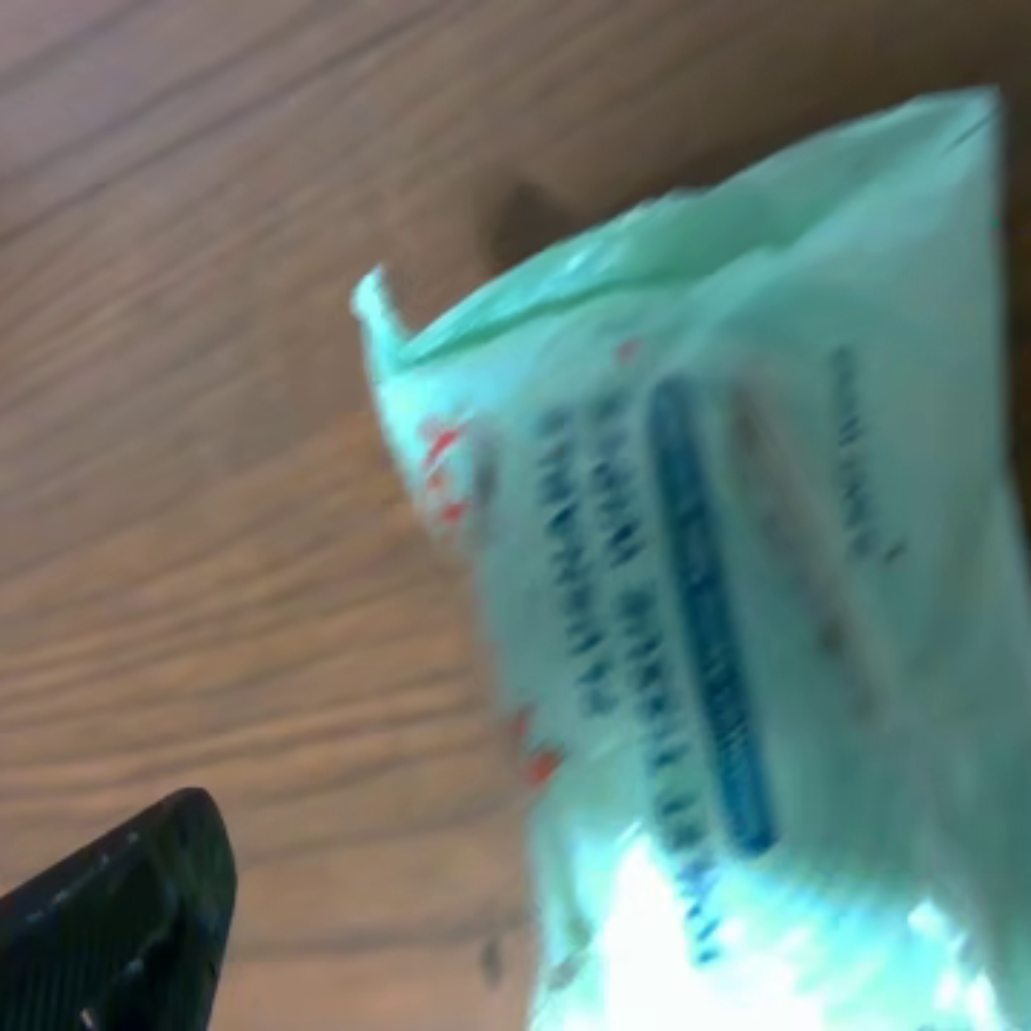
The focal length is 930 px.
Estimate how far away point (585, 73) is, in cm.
13.4
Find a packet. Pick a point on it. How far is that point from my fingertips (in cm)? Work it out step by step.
Where the fingertips would meet: at (645, 853), depth ≈ 9.5 cm
Packet: at (697, 413), depth ≈ 9.0 cm
Forward = object depth - fingertip depth = 9.0 - 9.5 = -0.5 cm
Right of the fingertips ≈ 0.5 cm
Down from the fingertips ≈ -4.4 cm
Distance = √(forward² + right² + down²) = √((-0.5)² + 0.5² + (-4.4)²) = 4.5 cm
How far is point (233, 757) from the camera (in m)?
0.17
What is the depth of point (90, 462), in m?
0.18
